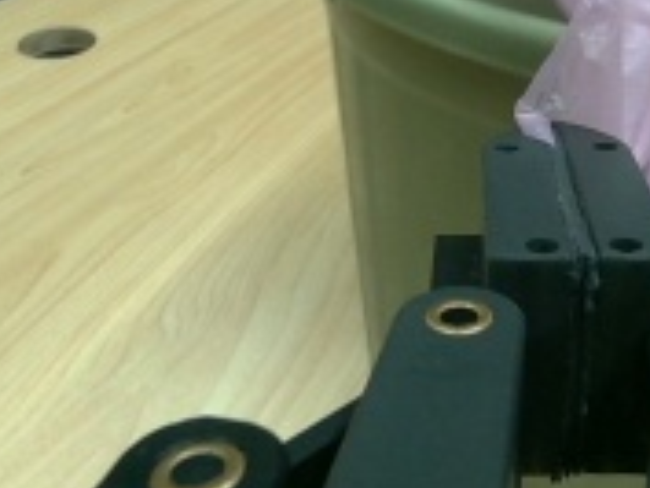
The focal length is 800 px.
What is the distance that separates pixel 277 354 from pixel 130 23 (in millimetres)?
343

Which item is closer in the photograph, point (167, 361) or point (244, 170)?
point (167, 361)

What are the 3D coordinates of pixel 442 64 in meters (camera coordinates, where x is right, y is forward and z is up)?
(0.027, 0.178, 0.041)

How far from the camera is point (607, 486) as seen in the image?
0.271 metres

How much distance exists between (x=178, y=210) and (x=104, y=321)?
0.263ft

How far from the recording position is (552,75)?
5.21 inches

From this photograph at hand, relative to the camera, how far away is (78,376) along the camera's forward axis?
0.352 m

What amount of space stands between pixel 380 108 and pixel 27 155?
1.051ft

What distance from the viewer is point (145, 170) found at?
462 millimetres

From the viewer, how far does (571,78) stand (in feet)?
0.425

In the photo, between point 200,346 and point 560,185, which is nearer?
point 560,185

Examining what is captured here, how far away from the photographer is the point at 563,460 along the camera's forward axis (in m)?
0.089

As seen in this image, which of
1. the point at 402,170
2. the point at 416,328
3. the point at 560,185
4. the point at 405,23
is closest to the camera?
the point at 416,328

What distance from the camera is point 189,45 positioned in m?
0.576

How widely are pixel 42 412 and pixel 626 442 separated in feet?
0.957

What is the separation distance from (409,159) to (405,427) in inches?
6.02

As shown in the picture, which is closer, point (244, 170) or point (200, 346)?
point (200, 346)

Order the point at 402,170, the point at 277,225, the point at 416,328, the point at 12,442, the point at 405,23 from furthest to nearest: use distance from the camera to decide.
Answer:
the point at 277,225
the point at 12,442
the point at 402,170
the point at 405,23
the point at 416,328

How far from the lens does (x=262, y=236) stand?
0.417 metres

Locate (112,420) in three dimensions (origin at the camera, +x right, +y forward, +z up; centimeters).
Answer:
(-7.9, 33.5, -6.7)

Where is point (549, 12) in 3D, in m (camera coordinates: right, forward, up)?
(0.094, 0.321, 0.098)

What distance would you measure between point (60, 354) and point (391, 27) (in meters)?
0.243

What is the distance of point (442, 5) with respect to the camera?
0.162 m
